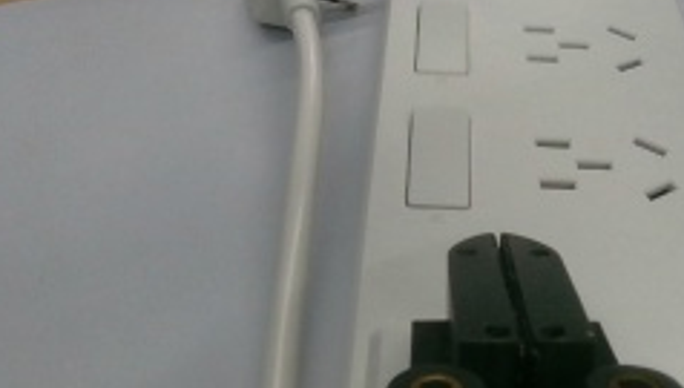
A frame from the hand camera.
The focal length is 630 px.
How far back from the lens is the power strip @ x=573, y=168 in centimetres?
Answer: 13.8 cm
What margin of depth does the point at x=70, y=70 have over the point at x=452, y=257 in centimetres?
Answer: 11.6 cm
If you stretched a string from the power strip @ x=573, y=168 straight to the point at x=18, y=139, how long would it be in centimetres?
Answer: 15.3 cm
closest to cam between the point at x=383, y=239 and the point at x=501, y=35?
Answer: the point at x=383, y=239
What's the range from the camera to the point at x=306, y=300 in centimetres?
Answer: 14.8 cm
